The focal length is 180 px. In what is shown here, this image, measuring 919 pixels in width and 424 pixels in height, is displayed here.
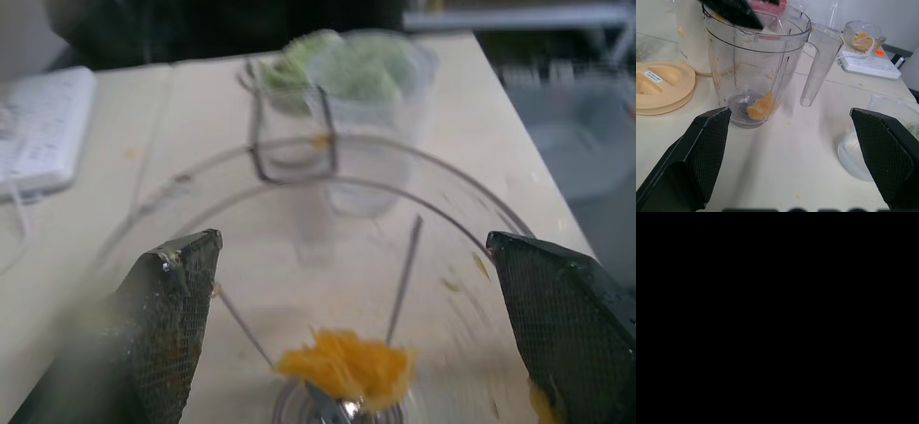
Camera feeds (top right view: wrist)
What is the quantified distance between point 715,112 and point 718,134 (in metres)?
0.01

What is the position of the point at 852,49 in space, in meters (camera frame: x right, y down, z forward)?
(0.266, -0.195, 0.601)

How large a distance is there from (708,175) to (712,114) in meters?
0.03

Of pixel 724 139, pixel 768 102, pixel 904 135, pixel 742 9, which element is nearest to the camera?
pixel 904 135

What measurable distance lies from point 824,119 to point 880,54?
1.431 feet

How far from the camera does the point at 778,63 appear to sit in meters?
0.20

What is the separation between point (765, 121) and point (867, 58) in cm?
44.5

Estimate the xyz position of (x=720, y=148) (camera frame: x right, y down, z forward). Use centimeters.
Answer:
(-2.6, 2.0, 8.1)

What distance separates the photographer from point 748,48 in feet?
0.56

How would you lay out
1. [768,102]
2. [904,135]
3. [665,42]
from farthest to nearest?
1. [665,42]
2. [768,102]
3. [904,135]

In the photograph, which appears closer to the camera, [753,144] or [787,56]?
[787,56]

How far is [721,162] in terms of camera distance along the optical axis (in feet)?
0.27

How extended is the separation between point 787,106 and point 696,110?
0.17m

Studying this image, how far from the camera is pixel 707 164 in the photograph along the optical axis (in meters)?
0.07

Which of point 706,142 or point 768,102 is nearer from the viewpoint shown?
point 706,142

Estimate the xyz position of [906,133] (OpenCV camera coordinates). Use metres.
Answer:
(0.049, 0.011, 0.066)

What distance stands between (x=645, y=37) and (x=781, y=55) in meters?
0.41

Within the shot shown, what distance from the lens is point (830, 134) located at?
32.4 centimetres

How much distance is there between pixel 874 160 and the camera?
0.08 m

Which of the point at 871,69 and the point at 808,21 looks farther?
the point at 871,69

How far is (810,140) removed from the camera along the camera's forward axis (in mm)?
304

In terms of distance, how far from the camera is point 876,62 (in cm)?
55.6

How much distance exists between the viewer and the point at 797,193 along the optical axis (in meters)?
0.24
